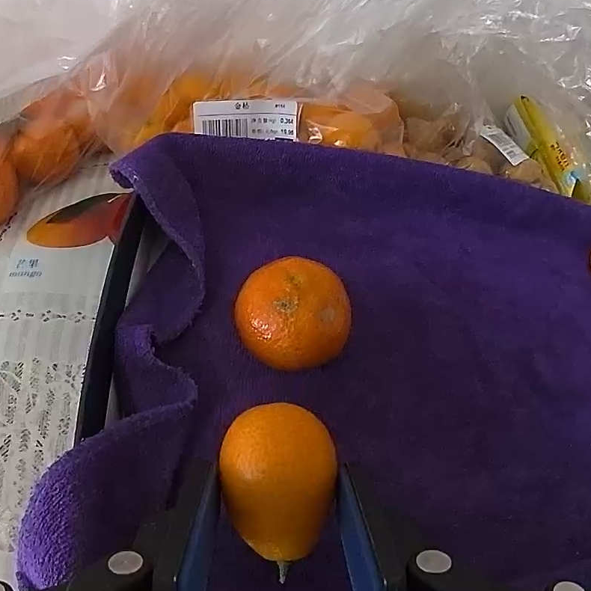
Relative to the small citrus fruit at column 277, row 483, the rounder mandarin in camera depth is farther.
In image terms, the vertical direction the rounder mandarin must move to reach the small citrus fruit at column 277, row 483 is down.
